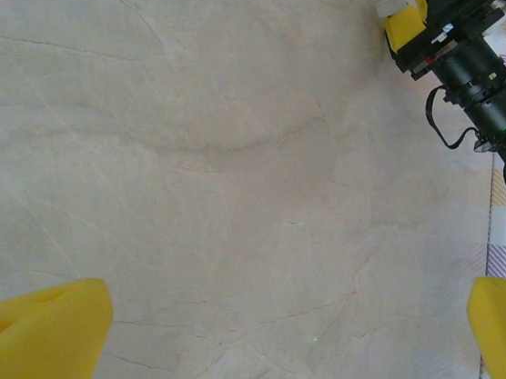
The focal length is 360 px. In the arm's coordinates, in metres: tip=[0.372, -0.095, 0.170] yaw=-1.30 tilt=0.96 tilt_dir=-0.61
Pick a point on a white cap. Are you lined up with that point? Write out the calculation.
White cap: pixel (391, 4)
Where the gripper would land if lowered vertically: (83, 247)
Offset right in the picture ≈ 0.296 m
Offset up in the picture ≈ 0.244 m
Picture right, in the arm's axes = (cos(yaw), sin(yaw)) = (cos(-1.30), sin(-1.30)) = (0.267, -0.964)
Picture up, in the arm's axes = (-sin(yaw), cos(yaw)) = (0.964, 0.267)
Move = offset right × picture right + offset up × picture up = 0.296 × (0.267, -0.964) + 0.244 × (0.964, 0.267) = (0.314, -0.220) m
Target = tip + move = (0.372, -0.095) + (0.314, -0.220) = (0.686, -0.315) m
Distance to move = √(0.314² + (-0.220)²) = 0.383 m
Lined up (within 0.02 m)? 0.383 ≥ 0.02, so no
